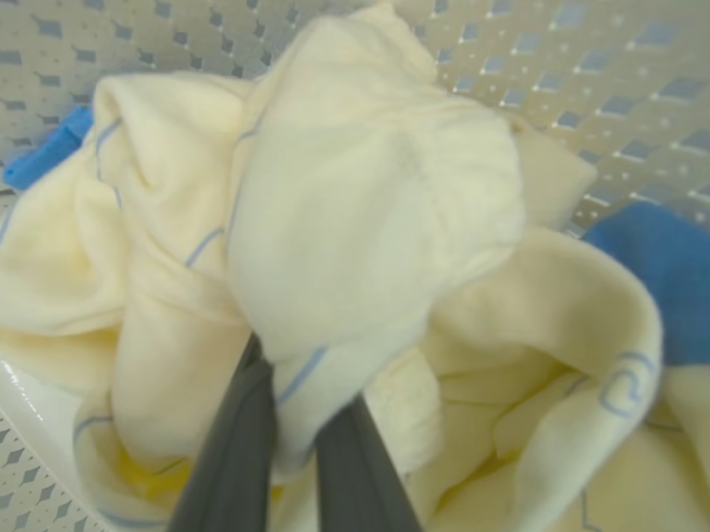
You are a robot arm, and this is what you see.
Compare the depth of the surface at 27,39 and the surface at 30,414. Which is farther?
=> The surface at 30,414
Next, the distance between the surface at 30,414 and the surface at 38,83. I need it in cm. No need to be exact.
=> 15 centimeters
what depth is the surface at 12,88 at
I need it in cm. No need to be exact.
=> 10 centimeters
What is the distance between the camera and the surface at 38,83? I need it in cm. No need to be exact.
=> 10 centimeters
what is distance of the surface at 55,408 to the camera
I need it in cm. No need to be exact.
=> 16 centimeters
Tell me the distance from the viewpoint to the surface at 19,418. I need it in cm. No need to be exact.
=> 16 centimeters
